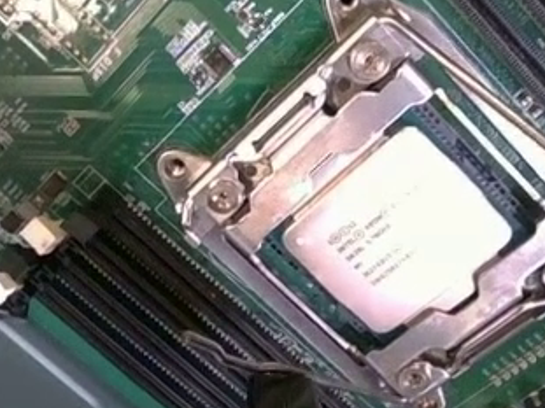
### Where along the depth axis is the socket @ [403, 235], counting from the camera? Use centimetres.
Roughly 16.4cm.

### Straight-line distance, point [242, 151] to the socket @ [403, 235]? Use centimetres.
Straight line: 4.3cm.

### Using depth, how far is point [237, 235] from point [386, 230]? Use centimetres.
3.5cm or so.

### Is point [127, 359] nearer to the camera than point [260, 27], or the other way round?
Looks like point [260, 27].

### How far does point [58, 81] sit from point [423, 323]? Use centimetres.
Best guess: 10.7cm.

